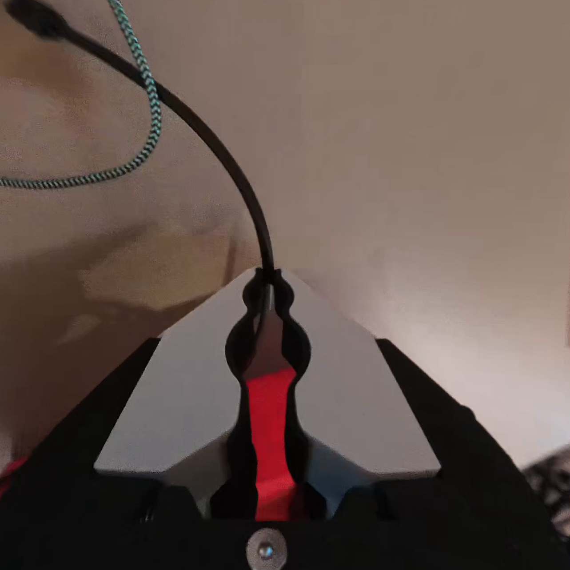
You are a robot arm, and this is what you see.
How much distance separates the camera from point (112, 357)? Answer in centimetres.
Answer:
23.2
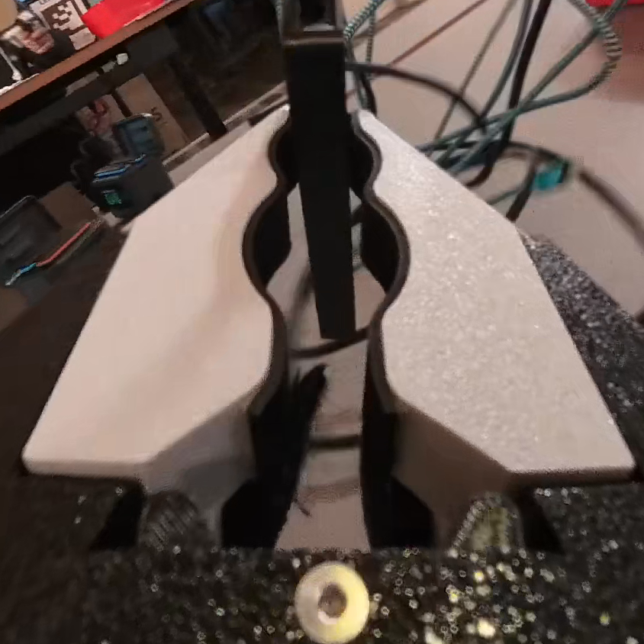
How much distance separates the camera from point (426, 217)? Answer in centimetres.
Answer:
9.7
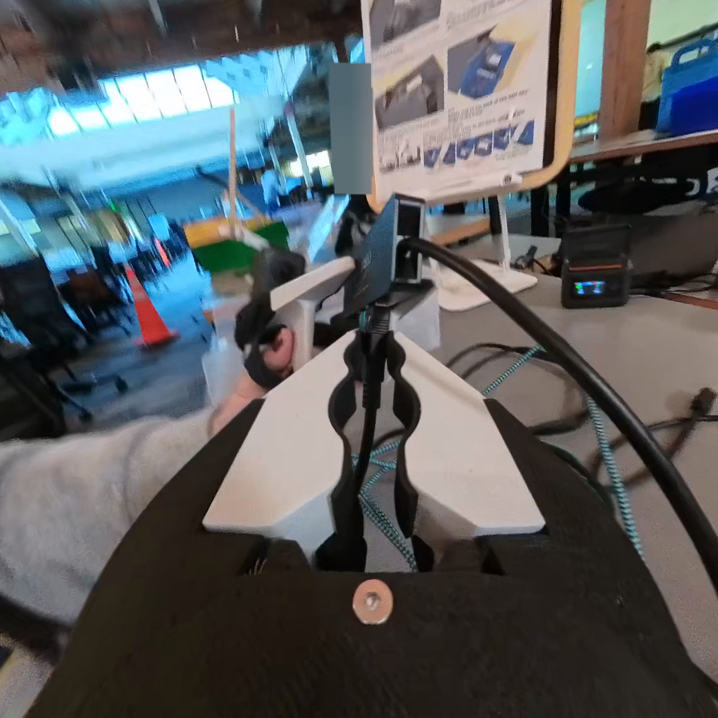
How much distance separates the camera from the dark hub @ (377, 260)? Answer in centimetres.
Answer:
12.2
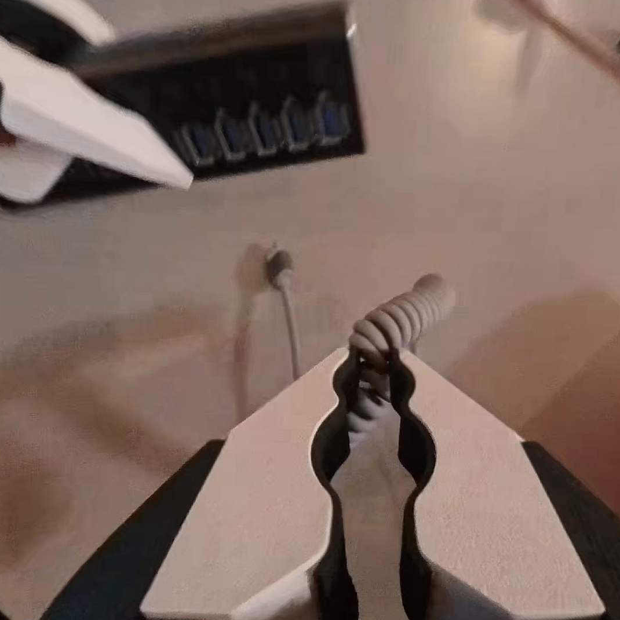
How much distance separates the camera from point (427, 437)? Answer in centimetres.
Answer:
9.1
